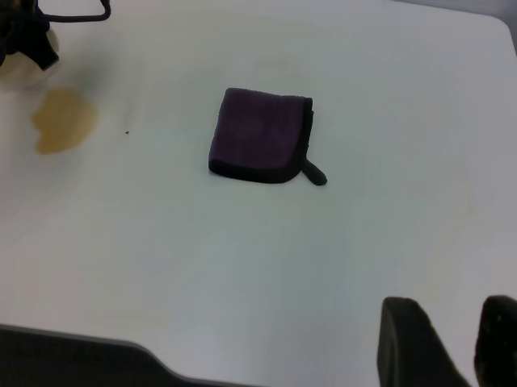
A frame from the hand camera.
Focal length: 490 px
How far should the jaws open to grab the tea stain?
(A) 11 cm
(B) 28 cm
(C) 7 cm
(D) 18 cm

(C)

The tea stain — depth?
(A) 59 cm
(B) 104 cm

(A)

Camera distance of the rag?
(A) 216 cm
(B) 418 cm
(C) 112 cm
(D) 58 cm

(D)

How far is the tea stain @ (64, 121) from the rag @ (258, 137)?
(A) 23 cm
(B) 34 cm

(A)

